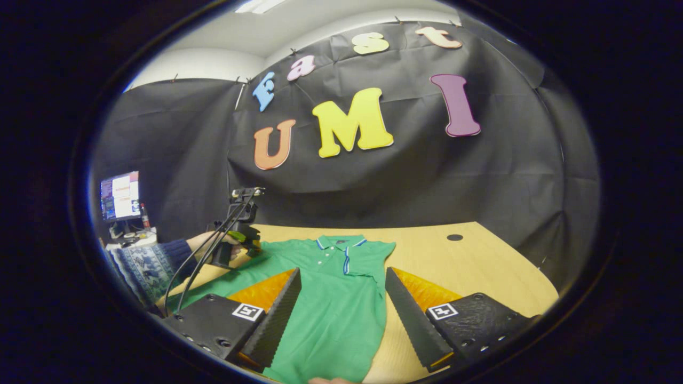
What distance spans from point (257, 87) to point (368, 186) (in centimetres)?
120.9

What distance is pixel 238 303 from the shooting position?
0.215 ft

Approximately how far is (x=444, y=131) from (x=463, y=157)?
127 millimetres

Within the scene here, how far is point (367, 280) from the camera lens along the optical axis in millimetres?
321

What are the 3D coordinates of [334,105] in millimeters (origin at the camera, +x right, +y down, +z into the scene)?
(-40, -485, 691)

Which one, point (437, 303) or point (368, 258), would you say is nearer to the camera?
point (437, 303)

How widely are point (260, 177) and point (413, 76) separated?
3.210ft

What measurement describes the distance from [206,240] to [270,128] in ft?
2.77

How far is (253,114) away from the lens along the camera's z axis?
94.8 centimetres

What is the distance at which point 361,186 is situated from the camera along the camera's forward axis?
0.69 meters

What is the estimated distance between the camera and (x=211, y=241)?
11.35 inches

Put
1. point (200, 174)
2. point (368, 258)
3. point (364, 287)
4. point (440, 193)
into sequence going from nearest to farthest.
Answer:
point (364, 287) < point (368, 258) < point (440, 193) < point (200, 174)

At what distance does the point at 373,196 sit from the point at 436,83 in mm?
603

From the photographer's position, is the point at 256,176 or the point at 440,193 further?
the point at 256,176

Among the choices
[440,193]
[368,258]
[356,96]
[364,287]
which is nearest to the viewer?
[364,287]

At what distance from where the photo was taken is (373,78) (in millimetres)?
580

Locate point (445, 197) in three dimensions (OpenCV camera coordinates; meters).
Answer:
(0.388, 0.003, 0.561)

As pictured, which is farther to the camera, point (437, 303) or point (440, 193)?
point (440, 193)

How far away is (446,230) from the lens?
0.51 m

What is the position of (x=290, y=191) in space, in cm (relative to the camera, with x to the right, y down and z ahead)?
(-26.1, -2.9, 82.6)

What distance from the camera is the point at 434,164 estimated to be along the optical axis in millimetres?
552

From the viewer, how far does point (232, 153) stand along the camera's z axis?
3.134ft

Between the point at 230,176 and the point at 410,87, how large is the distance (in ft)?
3.92
